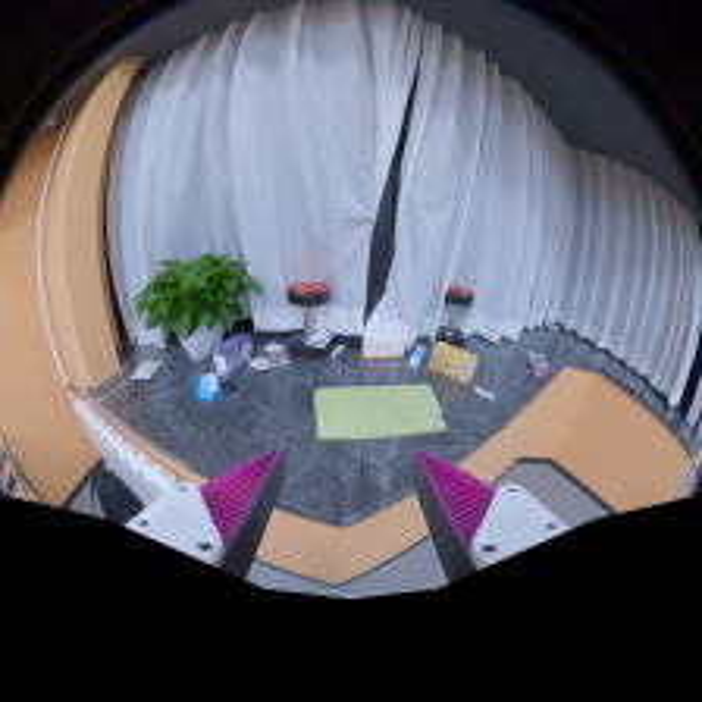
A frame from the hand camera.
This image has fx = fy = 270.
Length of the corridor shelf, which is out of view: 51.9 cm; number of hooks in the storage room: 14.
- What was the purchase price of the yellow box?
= The photo cannot show that.
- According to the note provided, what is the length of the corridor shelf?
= The corridor shelf is stated to be 51.9 cm long.
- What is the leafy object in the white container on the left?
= It is a potted plant.
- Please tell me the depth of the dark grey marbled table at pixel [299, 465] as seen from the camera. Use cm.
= 60.4
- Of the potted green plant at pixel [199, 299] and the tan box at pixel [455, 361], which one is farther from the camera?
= tan box
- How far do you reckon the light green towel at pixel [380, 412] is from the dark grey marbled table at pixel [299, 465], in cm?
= 28.4
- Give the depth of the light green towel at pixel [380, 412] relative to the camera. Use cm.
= 77.3
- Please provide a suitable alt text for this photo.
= A wide-angle view shows a gripper facing a dark surface with assorted small items in front of pale curtains.
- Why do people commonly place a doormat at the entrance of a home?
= A doormat allows people to wipe dirt and moisture from their shoes before entering.
